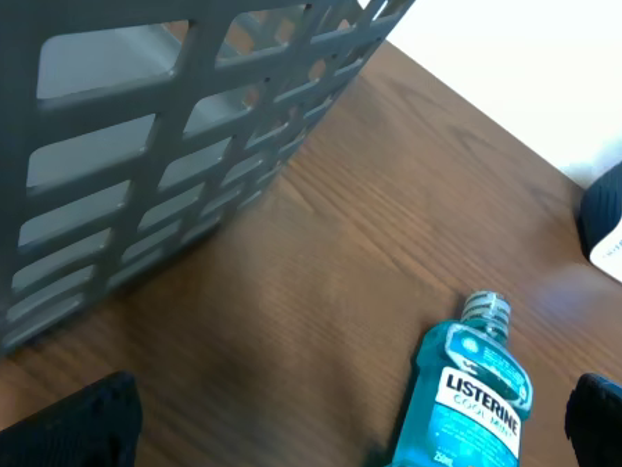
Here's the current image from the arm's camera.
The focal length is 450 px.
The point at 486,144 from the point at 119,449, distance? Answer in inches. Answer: 19.8 in
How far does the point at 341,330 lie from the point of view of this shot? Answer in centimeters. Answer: 26.1 cm
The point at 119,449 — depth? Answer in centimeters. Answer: 9.6 cm
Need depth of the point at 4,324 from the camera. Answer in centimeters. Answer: 14.7 cm
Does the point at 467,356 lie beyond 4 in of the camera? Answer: yep
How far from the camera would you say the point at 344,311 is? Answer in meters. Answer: 0.271 m
